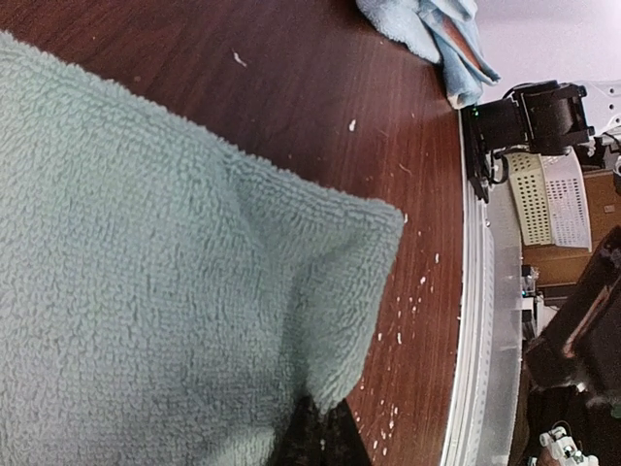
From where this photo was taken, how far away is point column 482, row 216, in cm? The range from the camera to point column 482, row 216 is 34.8 centimeters.
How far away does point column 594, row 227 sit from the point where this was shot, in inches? Point column 594, row 227 sits 73.7 inches from the camera.
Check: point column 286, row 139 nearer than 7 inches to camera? Yes.
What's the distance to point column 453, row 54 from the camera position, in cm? The distance between the lens and point column 453, row 54 is 29.0 centimeters.
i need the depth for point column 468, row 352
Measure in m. Point column 468, row 352 sits 0.267 meters from the camera.
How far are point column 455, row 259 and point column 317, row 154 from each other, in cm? The estimated distance from point column 317, row 154 to point column 455, row 259 is 17.8 centimeters.
